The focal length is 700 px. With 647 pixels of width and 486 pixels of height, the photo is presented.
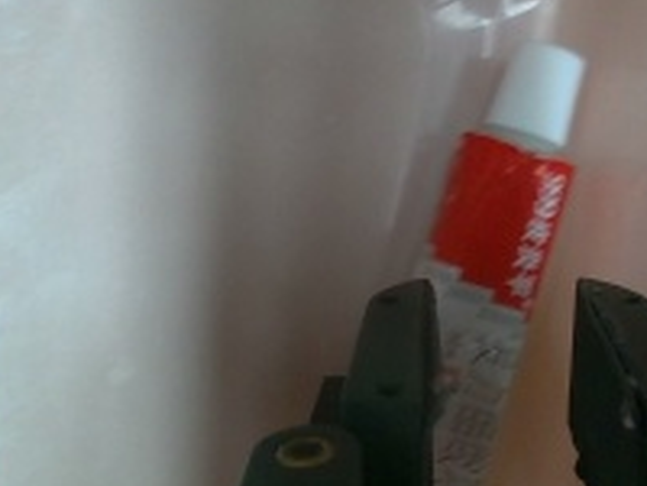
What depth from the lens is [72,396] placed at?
126mm

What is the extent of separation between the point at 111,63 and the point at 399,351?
71 millimetres

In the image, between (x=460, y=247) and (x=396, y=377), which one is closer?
(x=396, y=377)

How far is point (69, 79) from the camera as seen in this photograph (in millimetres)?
121

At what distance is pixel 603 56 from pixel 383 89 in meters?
0.04

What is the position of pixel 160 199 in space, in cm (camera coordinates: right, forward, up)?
(-2.7, 12.6, 0.7)

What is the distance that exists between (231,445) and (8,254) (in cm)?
5.0

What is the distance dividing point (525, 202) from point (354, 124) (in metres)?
0.04

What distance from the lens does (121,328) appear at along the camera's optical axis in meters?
0.13

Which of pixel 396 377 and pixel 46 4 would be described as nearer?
pixel 396 377

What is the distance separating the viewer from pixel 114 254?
0.13 meters

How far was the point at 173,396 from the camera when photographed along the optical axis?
0.427ft

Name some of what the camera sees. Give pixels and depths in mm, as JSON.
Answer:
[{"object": "white cap", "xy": [538, 95], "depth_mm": 122}]

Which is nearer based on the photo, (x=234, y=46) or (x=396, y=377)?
(x=396, y=377)

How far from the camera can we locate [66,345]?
125 mm

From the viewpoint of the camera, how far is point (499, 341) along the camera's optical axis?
10.6 cm

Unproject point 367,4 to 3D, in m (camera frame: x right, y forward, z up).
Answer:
(0.008, 0.130, 0.043)

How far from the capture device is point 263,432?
0.442 feet
